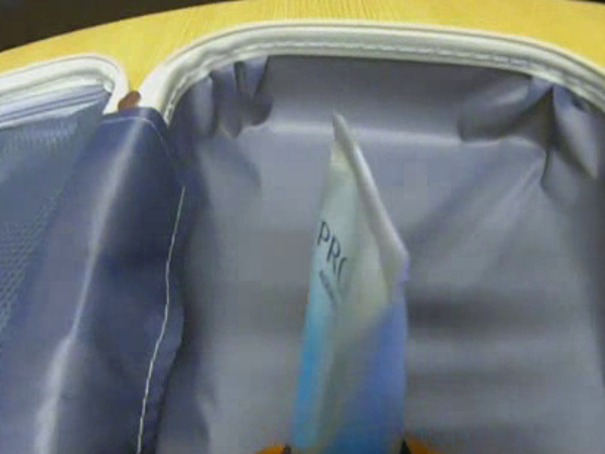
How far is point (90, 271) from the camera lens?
119 mm

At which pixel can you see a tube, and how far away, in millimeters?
(351,348), 106 millimeters

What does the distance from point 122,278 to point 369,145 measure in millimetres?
146

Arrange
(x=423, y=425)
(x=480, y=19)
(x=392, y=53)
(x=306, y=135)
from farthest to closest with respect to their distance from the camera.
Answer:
(x=480, y=19)
(x=306, y=135)
(x=392, y=53)
(x=423, y=425)

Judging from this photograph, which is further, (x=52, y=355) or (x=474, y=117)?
(x=474, y=117)

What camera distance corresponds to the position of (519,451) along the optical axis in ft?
0.447

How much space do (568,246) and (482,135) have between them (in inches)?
3.11

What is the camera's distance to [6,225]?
16.5cm

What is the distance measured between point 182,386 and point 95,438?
0.052 meters

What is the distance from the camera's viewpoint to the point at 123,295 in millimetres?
125

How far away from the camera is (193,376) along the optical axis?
0.153m

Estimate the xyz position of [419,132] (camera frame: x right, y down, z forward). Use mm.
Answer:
(58, -55, 230)

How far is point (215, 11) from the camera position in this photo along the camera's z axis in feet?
1.242

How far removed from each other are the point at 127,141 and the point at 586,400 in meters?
0.199

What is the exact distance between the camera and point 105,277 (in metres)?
0.121

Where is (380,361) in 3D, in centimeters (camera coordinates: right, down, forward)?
(1.8, 3.6, 10.7)

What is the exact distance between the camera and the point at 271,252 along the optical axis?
191 mm

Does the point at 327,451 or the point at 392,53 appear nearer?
the point at 327,451
